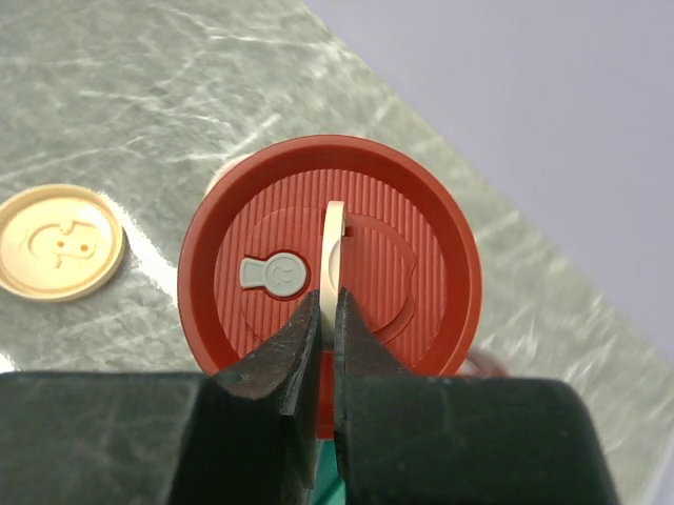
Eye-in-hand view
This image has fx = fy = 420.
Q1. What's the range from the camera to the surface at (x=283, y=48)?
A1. 57.2cm, roughly.

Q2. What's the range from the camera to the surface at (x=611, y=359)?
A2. 54.1cm, roughly.

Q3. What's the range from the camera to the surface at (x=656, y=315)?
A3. 53.5cm, roughly.

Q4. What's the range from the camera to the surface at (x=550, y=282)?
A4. 55.8cm, roughly.

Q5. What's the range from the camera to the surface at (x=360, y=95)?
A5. 58.0cm, roughly.

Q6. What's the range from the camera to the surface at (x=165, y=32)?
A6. 53.0cm, roughly.

